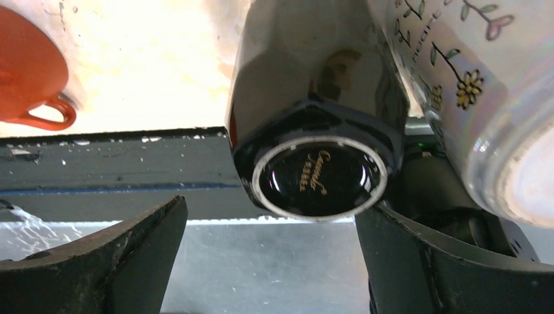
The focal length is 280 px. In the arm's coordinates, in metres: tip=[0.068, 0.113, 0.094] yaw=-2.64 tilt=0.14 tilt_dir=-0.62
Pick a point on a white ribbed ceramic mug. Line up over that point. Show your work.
White ribbed ceramic mug: pixel (472, 46)
Going straight down, the gripper lands at: (278, 108)
Offset right in the image ~ 0.065 m
Offset up in the image ~ 0.083 m
Image right, in the arm's axes = (cos(yaw), sin(yaw)) = (cos(-2.64), sin(-2.64)) = (-0.877, -0.481)
Image up, in the arm's axes = (-sin(yaw), cos(yaw)) = (0.481, -0.877)
Move = offset right * image right + offset up * image up = 0.065 * (-0.877, -0.481) + 0.083 * (0.481, -0.877) = (-0.017, -0.104) m
Goal = tip + move = (0.068, 0.113) + (-0.017, -0.104) = (0.051, 0.009) m
Length of the move = sqrt((-0.017)**2 + (-0.104)**2) = 0.105 m
Lined up to begin with (within 0.02 m)? 0.105 >= 0.02, so no
